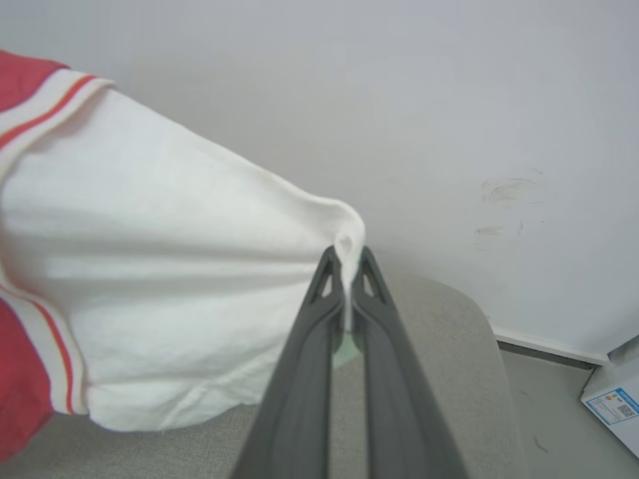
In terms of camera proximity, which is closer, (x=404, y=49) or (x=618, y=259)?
(x=404, y=49)

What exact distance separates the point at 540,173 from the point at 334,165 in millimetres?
345

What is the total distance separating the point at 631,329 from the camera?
712 mm

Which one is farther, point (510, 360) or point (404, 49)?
point (510, 360)

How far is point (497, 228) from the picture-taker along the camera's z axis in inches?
23.30

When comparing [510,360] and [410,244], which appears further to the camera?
[510,360]

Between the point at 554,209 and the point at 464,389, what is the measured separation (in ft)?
1.218

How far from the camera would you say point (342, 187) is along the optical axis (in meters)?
0.596

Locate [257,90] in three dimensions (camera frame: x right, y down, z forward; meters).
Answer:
(-0.096, -0.232, 0.506)

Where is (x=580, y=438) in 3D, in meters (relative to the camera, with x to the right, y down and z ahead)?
(0.629, 0.483, 0.715)

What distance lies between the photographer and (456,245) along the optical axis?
2.091 ft

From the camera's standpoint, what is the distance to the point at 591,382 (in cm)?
79.2

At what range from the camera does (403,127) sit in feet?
1.640

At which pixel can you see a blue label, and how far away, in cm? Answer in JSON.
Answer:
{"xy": [616, 406], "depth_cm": 70.0}

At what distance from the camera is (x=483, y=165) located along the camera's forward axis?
0.515 metres

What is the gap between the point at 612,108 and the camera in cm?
41.7

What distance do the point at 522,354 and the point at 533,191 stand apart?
54.9 cm

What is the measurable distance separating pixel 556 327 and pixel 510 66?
65.7 cm
